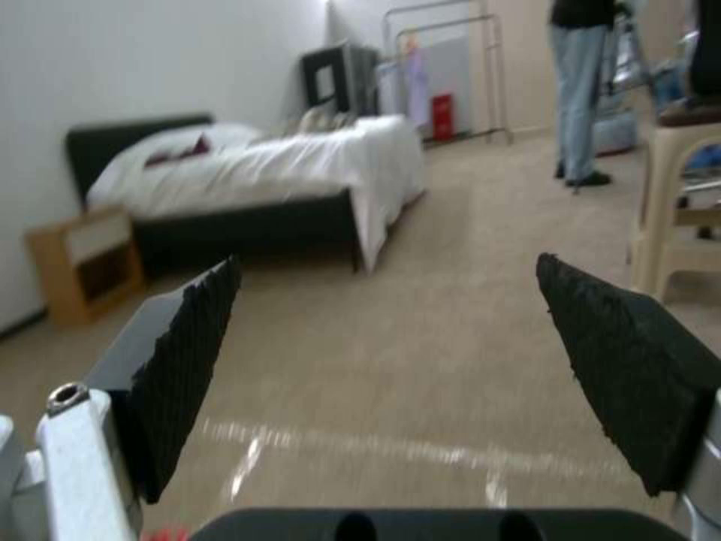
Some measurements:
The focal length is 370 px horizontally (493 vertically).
From point (154, 43), how far is point (190, 23) in cm? Roughly is fine. Return JSON.
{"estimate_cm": 50}

From point (142, 166), how far is point (577, 443) in cm? Roughly is fine. Return JSON.
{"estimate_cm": 262}

From point (632, 184), how far is point (490, 182) in cm? Roughly is fine. Return JSON.
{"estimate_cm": 103}

closer to camera: point (154, 43) or point (142, 166)? Return JSON.
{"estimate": "point (142, 166)"}

What's the range from the camera to point (490, 182) in cm? Roughly is fine. Return JSON.
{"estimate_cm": 312}

Point (577, 443) or point (632, 184): which one is farther away from the camera? Return JSON.
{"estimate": "point (632, 184)"}

How far back from the lens is point (125, 76) in cm? Roughly is fine. Return JSON.
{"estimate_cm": 284}

Quick one: depth of point (190, 23) in cm? Roughly is fine. Return JSON.
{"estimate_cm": 346}

